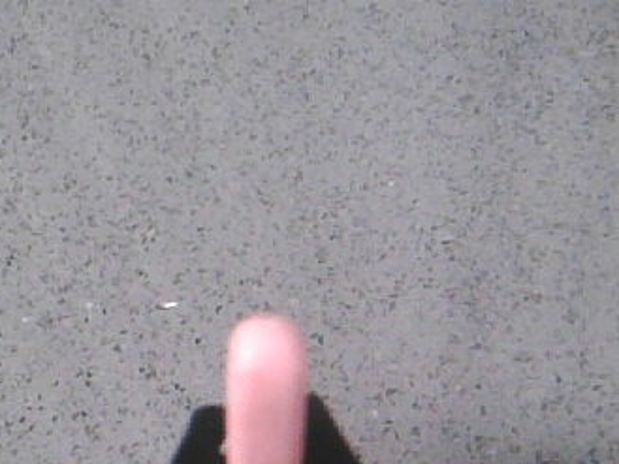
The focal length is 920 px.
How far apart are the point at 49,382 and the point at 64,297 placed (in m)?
0.03

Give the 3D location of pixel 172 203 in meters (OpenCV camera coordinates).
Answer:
(-0.053, -0.011, 0.356)

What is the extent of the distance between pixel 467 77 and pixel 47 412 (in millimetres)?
207

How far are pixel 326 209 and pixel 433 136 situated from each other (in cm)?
5.3

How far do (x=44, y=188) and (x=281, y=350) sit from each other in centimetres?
30.0

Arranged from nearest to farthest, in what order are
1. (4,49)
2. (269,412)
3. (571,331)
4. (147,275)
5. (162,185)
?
1. (269,412)
2. (571,331)
3. (147,275)
4. (162,185)
5. (4,49)

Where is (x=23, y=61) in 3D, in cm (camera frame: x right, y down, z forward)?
(-12.7, -7.6, 40.5)

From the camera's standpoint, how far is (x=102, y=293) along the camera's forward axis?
337 millimetres

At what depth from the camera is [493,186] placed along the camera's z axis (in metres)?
0.35

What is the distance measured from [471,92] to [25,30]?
0.661ft

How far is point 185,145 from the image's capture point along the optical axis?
1.218 ft

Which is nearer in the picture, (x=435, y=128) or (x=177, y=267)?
(x=177, y=267)

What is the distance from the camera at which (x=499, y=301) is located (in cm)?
32.3

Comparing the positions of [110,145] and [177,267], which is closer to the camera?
[177,267]

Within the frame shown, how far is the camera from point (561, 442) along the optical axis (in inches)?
11.61

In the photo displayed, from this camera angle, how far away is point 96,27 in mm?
413

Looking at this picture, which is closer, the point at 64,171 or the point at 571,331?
the point at 571,331

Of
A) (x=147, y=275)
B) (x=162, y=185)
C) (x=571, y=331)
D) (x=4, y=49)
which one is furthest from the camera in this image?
(x=4, y=49)

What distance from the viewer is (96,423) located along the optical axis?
31.0cm

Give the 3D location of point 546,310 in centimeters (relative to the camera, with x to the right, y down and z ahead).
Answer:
(8.0, 2.7, 32.0)

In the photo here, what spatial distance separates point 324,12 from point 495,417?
7.64 inches

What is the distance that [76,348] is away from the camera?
12.82 inches

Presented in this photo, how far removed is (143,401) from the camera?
313 millimetres
